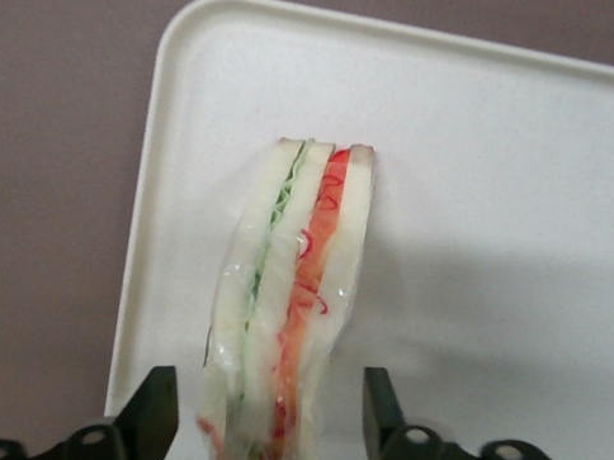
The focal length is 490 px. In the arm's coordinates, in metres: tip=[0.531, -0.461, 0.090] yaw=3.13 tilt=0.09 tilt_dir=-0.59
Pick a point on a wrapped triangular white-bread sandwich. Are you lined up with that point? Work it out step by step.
Wrapped triangular white-bread sandwich: pixel (279, 313)
Where the gripper would land: (273, 385)
Error right in the image ≈ 0.002 m
Error up in the image ≈ 0.022 m
Image right, in the arm's axes = (cos(yaw), sin(yaw)) = (cos(3.13), sin(3.13)) = (-1.000, 0.012)
Image up, in the arm's axes = (-sin(yaw), cos(yaw)) = (-0.012, -1.000)
Move = error right * image right + error up * image up = 0.002 * (-1.000, 0.012) + 0.022 * (-0.012, -1.000) = (-0.002, -0.022) m
New position = tip + move = (0.531, -0.461) + (-0.002, -0.022) = (0.529, -0.483) m
Length of the move = sqrt((-0.002)^2 + (-0.022)^2) = 0.022 m
Lined up (within 0.02 m)? 0.022 >= 0.02, so no
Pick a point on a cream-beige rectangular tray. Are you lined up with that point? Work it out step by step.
Cream-beige rectangular tray: pixel (533, 236)
Where the gripper would land: (273, 385)
Error right in the image ≈ 0.116 m
Error up in the image ≈ 0.039 m
Image right, in the arm's axes = (cos(yaw), sin(yaw)) = (cos(3.13), sin(3.13)) = (-1.000, 0.012)
Image up, in the arm's axes = (-sin(yaw), cos(yaw)) = (-0.012, -1.000)
Move = error right * image right + error up * image up = 0.116 * (-1.000, 0.012) + 0.039 * (-0.012, -1.000) = (-0.116, -0.038) m
New position = tip + move = (0.531, -0.461) + (-0.116, -0.038) = (0.415, -0.499) m
Length of the move = sqrt((-0.116)^2 + (-0.038)^2) = 0.122 m
Lined up (within 0.02 m)? 0.122 >= 0.02, so no
